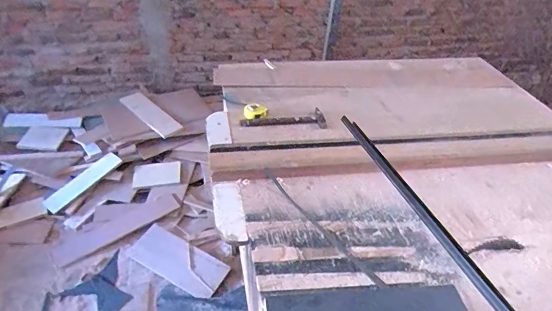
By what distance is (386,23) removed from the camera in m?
2.537

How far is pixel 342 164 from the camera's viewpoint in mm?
1154

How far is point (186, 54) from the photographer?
2496 mm

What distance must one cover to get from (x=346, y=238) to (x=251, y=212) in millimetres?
241

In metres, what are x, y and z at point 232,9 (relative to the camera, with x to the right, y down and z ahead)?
(-0.248, -0.834, 2.262)

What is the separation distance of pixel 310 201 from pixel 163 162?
1426mm

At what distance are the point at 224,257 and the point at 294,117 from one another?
0.848 m

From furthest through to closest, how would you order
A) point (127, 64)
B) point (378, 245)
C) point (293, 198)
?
1. point (127, 64)
2. point (293, 198)
3. point (378, 245)

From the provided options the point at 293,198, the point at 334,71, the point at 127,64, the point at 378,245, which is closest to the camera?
the point at 378,245

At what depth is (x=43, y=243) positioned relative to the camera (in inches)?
72.18

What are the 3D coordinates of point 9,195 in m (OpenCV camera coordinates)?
(-1.319, 0.199, 1.954)

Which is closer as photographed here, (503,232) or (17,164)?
(503,232)

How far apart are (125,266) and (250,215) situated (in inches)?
40.74

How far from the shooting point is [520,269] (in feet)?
2.945

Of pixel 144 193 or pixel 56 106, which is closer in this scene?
pixel 144 193

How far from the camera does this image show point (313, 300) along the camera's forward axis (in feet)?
2.399

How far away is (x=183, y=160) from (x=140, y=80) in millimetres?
661

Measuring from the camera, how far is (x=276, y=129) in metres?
1.284

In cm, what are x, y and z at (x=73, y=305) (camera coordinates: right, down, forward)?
(-82.0, 60.5, 159.6)

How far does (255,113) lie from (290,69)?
0.442 metres

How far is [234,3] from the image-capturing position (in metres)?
2.196

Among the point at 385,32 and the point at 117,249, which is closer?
the point at 117,249

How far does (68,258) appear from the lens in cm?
181.6
